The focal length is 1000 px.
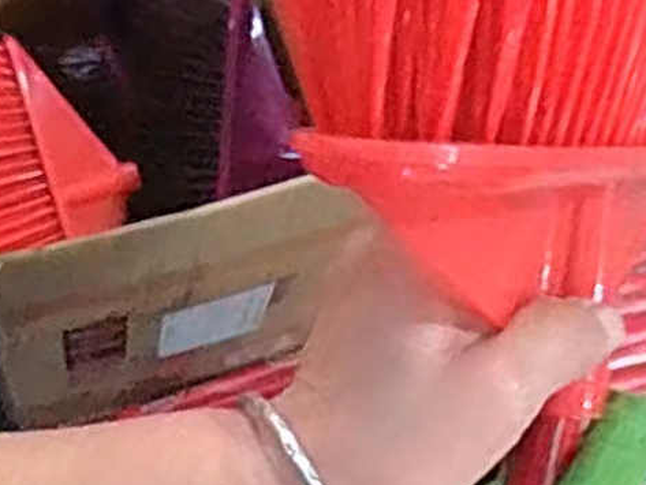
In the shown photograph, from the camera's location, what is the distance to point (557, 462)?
343mm

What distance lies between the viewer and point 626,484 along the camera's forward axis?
0.340 meters

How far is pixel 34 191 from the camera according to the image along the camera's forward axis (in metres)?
0.868

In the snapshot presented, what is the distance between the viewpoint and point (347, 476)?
0.283 meters

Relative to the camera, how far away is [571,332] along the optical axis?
304 millimetres

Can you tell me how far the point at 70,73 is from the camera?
3.094 feet

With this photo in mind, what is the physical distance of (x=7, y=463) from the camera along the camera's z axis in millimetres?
295

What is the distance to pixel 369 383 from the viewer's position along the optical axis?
0.936ft
